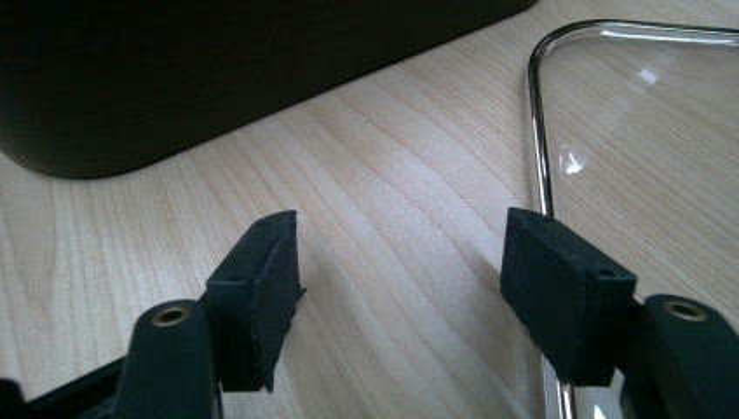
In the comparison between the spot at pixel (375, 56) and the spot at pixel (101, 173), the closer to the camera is the spot at pixel (101, 173).
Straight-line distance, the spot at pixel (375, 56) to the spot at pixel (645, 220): 10.8cm.
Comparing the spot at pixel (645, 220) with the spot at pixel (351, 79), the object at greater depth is the spot at pixel (351, 79).
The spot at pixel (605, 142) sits 13.2cm from the camera.
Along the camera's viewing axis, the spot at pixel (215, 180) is 12.6cm out.
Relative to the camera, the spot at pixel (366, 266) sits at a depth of 11.0cm.
